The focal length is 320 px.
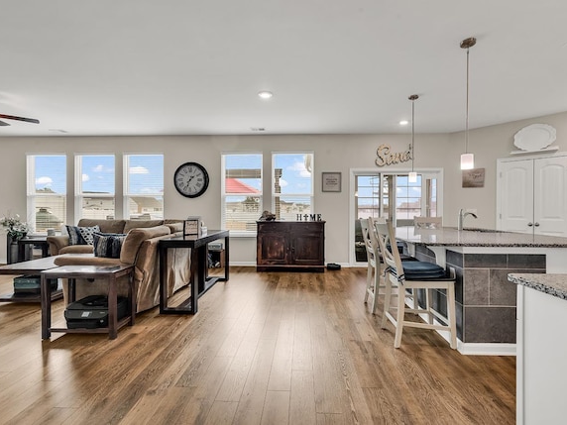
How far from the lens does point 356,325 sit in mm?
3100

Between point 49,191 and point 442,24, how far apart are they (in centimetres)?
744

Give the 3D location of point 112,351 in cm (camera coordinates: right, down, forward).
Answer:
(-138, 112, 256)

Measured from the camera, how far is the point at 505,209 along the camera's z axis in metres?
5.38

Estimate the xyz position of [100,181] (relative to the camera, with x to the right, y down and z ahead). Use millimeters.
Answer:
(-3777, -635, 6565)

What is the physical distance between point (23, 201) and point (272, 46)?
6.59 metres

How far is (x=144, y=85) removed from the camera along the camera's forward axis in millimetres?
3776

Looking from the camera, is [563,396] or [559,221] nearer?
[563,396]

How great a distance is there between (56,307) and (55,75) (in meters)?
2.62

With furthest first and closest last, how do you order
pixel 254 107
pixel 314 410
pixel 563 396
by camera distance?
1. pixel 254 107
2. pixel 314 410
3. pixel 563 396

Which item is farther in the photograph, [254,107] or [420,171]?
[420,171]

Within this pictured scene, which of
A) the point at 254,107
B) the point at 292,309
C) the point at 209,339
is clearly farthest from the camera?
the point at 254,107

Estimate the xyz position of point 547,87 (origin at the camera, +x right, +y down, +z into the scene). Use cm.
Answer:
(318, -150, 377)

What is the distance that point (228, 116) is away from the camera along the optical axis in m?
4.99

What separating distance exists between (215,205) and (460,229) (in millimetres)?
4411

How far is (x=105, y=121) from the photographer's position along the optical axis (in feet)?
17.6

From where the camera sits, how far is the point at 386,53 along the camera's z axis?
296 centimetres

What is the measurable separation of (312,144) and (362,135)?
0.99 meters

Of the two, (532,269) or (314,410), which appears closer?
(314,410)

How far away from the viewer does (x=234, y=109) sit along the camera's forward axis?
183 inches

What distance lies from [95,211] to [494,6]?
23.2ft

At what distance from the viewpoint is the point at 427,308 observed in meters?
3.04

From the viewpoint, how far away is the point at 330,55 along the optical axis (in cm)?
301
